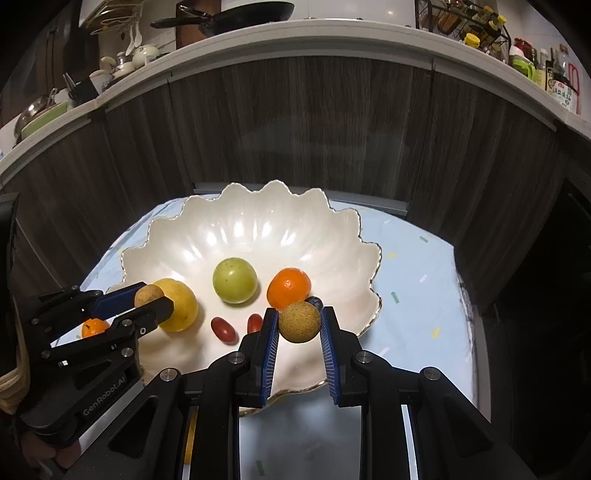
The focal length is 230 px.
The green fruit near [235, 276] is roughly 4.6 centimeters across.
